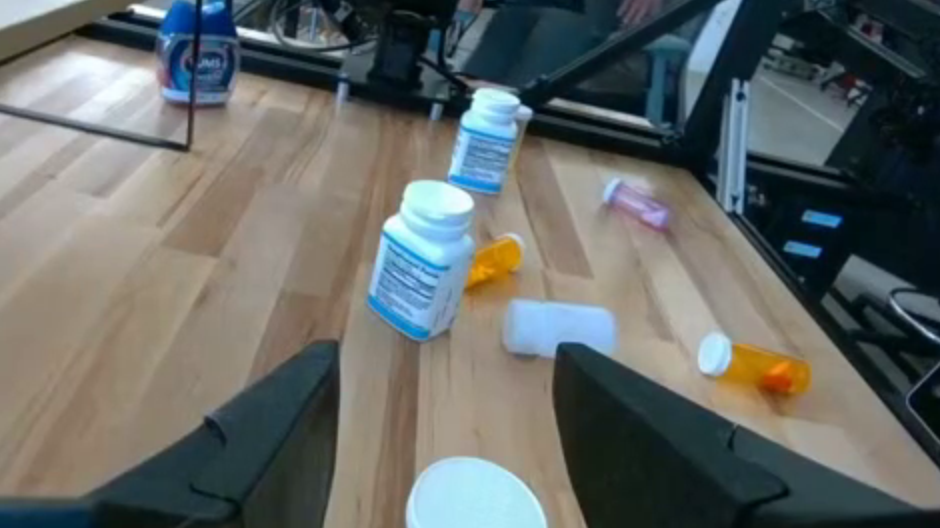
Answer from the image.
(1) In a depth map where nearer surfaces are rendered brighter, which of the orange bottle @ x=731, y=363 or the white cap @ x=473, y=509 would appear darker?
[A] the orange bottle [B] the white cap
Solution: [A] the orange bottle
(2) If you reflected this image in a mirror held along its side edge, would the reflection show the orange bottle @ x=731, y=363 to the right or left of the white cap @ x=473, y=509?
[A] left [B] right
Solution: [A] left
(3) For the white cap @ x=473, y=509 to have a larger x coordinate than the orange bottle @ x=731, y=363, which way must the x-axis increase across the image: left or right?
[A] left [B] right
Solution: [A] left
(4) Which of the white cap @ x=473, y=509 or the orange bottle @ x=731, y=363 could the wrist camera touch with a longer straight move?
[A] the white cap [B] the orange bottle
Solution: [B] the orange bottle
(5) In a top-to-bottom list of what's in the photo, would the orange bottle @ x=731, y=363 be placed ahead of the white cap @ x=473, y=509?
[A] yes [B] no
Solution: [A] yes
